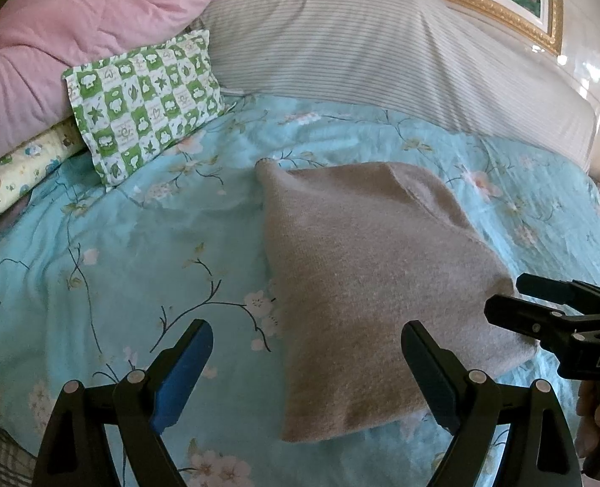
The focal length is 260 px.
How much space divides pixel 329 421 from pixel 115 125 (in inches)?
16.72

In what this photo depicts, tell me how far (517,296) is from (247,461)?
0.250 meters

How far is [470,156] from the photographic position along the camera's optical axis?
46.7cm

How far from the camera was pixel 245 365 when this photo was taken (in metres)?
0.174

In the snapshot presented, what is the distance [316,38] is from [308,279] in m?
0.542

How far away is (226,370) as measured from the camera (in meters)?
0.170

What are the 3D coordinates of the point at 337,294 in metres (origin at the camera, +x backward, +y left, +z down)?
(-0.156, -0.023, 0.031)

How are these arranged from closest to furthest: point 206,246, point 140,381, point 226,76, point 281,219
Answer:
point 140,381, point 281,219, point 206,246, point 226,76

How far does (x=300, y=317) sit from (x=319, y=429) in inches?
2.74

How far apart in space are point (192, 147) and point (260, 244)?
0.914 ft

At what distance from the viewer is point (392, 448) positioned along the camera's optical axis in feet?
0.426

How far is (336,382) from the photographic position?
0.422 feet

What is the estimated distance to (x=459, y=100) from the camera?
0.494 metres

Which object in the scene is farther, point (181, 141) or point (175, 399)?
point (181, 141)

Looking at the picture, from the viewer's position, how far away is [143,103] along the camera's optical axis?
31.3 cm

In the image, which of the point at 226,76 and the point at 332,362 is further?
the point at 226,76

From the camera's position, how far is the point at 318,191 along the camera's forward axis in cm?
26.5

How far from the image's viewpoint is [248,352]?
183 mm

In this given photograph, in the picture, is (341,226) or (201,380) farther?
(341,226)

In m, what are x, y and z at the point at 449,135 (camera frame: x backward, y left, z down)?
(-0.493, -0.341, -0.251)

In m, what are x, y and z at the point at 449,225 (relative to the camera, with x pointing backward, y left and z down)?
(-0.227, -0.146, -0.019)

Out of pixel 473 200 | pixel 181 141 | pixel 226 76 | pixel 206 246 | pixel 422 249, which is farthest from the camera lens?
pixel 226 76

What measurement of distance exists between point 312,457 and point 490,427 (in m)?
0.134
